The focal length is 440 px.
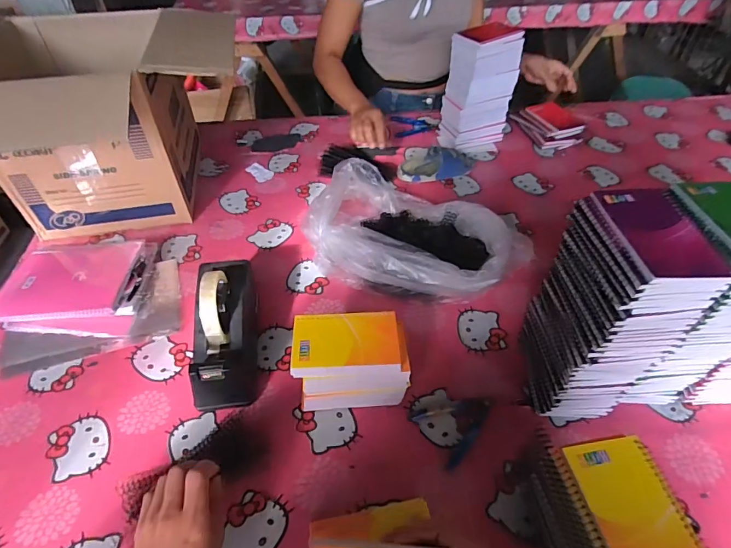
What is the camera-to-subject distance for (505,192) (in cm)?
96.8

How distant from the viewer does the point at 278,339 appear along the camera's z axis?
0.69 metres

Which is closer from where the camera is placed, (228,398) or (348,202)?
(228,398)

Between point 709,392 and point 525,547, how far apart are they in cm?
33.2

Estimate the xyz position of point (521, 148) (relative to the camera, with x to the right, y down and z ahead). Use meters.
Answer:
(0.388, -0.313, 1.093)

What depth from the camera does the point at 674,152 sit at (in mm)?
1072

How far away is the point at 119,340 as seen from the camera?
713 millimetres

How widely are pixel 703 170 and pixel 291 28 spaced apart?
1.63 meters

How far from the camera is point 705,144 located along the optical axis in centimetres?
109.2

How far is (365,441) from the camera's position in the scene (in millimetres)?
571

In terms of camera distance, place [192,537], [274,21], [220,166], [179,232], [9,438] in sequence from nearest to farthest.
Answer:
[192,537]
[9,438]
[179,232]
[220,166]
[274,21]

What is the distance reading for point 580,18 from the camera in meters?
2.02

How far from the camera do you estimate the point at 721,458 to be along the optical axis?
1.840 feet

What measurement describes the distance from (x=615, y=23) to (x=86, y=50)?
2308 mm

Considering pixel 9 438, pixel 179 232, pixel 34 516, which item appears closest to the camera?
pixel 34 516

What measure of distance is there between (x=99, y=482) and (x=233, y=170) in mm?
693

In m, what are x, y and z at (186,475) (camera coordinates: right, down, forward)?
(-0.175, 0.197, 0.429)

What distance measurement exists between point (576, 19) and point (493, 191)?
1589mm

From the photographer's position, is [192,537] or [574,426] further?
[574,426]

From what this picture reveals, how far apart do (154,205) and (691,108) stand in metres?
1.47

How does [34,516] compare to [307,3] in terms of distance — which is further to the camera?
[307,3]

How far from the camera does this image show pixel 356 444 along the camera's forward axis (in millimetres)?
568

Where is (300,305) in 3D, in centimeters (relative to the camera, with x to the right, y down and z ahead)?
(-10.8, 5.3, 73.3)
